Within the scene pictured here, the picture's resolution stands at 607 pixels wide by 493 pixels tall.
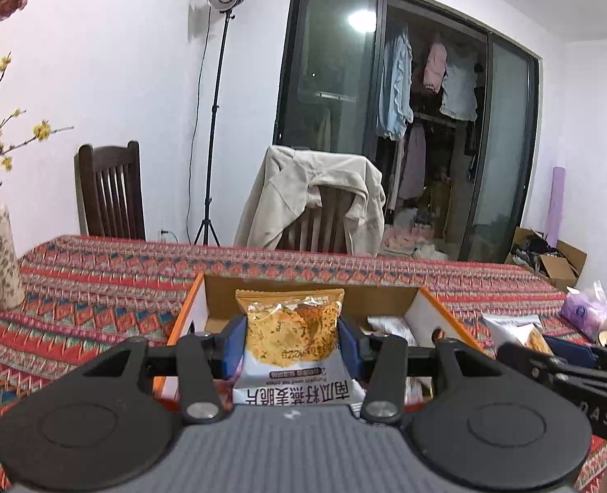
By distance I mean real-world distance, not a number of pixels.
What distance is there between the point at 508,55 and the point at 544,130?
0.75 m

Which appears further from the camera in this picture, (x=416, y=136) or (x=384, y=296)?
(x=416, y=136)

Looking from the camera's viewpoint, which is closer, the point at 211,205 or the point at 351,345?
the point at 351,345

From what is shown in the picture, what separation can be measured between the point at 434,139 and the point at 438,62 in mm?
1315

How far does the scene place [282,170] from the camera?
1179 mm

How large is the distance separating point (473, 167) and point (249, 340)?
3.80 metres

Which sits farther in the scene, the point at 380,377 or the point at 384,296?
the point at 384,296

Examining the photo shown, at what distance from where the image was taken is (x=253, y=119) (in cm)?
174.5

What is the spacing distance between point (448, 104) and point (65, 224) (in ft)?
10.45

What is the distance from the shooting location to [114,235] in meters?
0.88

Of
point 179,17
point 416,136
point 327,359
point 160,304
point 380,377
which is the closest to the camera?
point 380,377

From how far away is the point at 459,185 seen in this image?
3.55 metres

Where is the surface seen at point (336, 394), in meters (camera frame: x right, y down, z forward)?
(0.015, 0.065, 0.124)

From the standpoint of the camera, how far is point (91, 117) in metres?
0.68

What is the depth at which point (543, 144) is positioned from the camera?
6.767 feet

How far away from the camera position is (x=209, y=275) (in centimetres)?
39.7

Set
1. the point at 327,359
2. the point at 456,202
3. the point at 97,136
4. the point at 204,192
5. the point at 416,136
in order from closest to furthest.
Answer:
the point at 327,359
the point at 97,136
the point at 204,192
the point at 416,136
the point at 456,202

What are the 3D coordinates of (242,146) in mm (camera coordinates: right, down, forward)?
(-368, -607, 1763)

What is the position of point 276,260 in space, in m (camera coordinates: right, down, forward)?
(-0.058, 0.030, 0.651)

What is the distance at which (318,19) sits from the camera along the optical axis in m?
1.70

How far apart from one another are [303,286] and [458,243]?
2869 mm

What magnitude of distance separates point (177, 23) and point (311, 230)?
1264 mm

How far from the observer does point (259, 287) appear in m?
0.41
